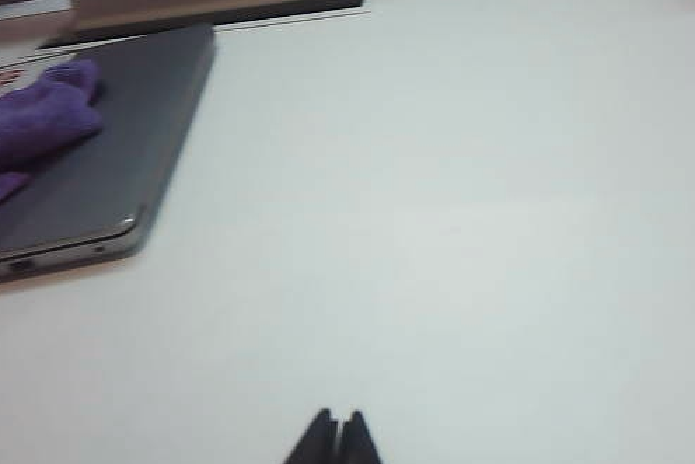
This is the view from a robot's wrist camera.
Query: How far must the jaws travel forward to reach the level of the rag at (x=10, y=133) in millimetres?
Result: 302 millimetres
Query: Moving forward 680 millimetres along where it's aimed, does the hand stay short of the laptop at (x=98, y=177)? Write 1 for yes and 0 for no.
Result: 0
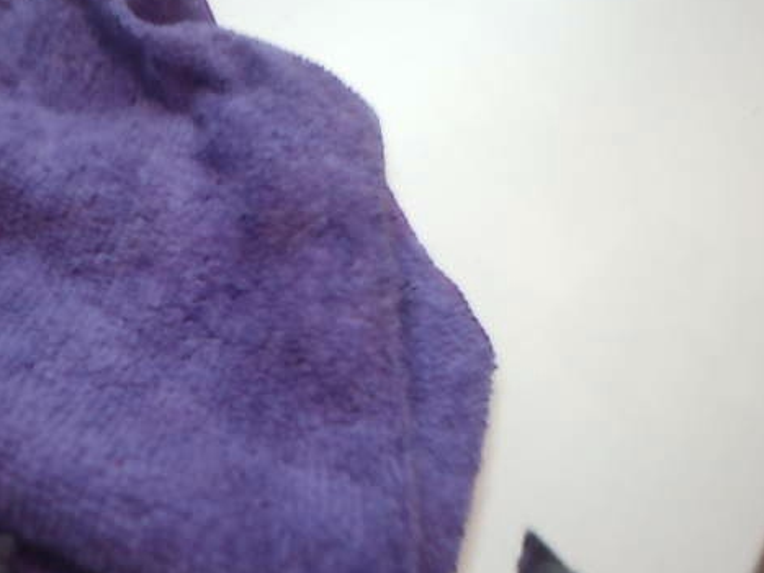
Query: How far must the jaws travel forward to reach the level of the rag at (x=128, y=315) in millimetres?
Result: 68 millimetres
